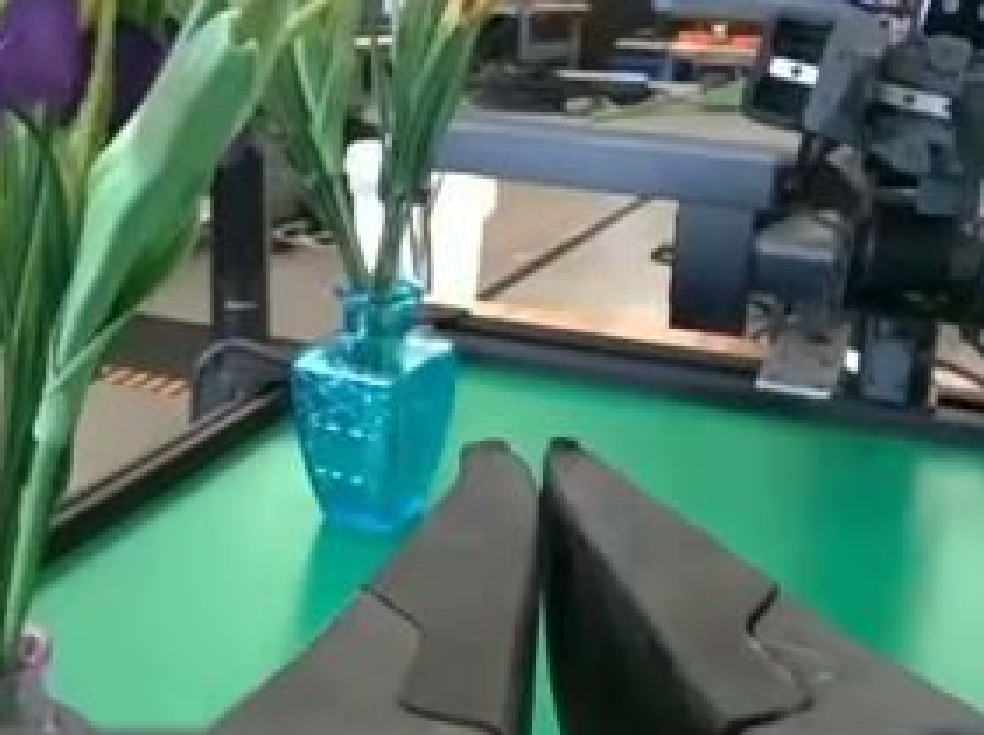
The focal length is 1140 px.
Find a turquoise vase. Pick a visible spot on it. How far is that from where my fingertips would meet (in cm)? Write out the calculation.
Where the fingertips would meet: pixel (542, 496), depth ≈ 11.0 cm
Turquoise vase: pixel (376, 376), depth ≈ 56.0 cm
Ahead = object depth - fingertip depth = 56.0 - 11.0 = 45.0 cm
Right of the fingertips ≈ -4.0 cm
Down from the fingertips ≈ 1.9 cm
Distance = √(ahead² + right² + down²) = √(45.0² + (-4.0)² + 1.9²) = 45.2 cm
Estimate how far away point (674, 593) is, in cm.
7.4
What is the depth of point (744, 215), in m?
1.06
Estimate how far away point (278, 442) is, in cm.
69.7
